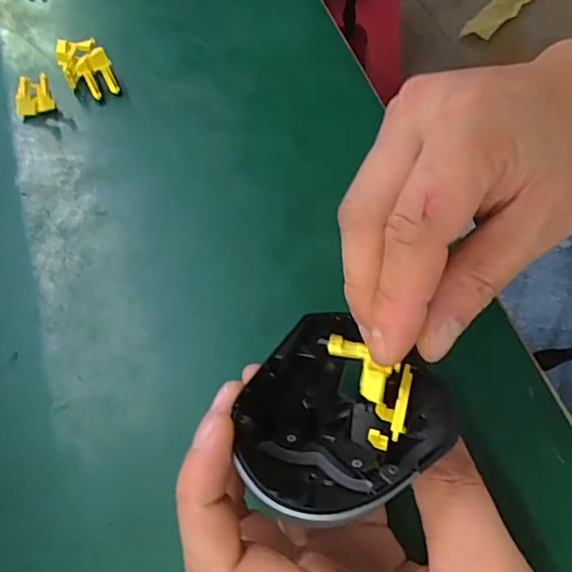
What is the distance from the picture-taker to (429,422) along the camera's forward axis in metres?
0.194

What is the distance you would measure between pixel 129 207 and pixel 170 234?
0.116 ft

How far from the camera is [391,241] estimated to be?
19.0 centimetres

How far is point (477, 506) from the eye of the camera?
18.5cm

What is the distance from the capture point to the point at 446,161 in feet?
0.599

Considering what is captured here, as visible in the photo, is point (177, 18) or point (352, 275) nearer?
point (352, 275)

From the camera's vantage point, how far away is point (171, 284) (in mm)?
322

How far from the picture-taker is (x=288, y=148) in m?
0.365

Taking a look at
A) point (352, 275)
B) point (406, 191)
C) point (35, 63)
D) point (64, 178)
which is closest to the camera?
point (406, 191)

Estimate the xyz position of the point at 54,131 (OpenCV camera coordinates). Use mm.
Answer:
(-164, -109, 387)

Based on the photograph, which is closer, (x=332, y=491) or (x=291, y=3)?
(x=332, y=491)

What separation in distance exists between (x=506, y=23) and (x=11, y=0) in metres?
1.279

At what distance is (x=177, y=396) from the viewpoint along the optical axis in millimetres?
298

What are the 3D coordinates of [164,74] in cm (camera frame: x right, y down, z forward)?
(-8.9, -15.6, 40.3)

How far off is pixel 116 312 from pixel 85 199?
0.086 meters

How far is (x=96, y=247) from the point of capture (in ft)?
1.104

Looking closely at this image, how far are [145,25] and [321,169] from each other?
19.8 cm

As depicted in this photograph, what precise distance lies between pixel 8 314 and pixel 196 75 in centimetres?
21.3

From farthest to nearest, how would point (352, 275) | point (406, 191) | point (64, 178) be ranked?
1. point (64, 178)
2. point (352, 275)
3. point (406, 191)

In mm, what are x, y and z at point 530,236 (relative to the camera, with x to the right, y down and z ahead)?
(91, -18, 204)

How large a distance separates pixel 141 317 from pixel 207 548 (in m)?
0.170

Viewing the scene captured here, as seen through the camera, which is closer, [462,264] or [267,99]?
[462,264]

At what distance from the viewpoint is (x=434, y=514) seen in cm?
18.7
